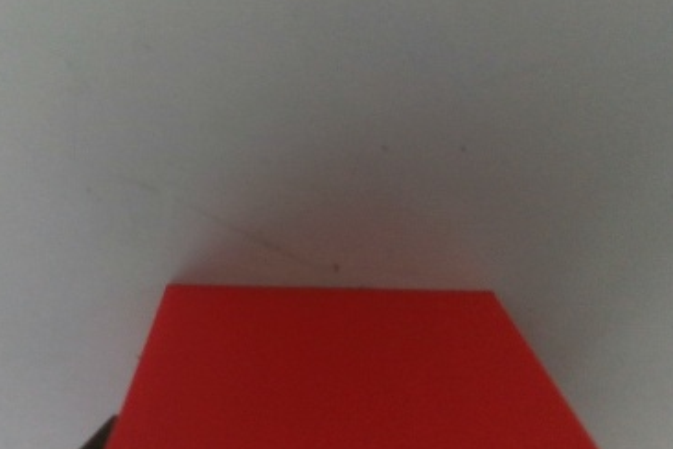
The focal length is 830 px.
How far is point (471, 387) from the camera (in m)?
0.101
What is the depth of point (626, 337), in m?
0.132
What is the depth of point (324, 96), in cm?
12.0
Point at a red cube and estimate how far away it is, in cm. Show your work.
Pixel: (352, 448)
Endpoints: (111, 436), (587, 436)
Span in the image = 587 − 111 = 476 px
True span ≈ 5.2 cm
Distance = focal length × true span / span in the image = 830 × 5.2 / 476 = 9.1 cm
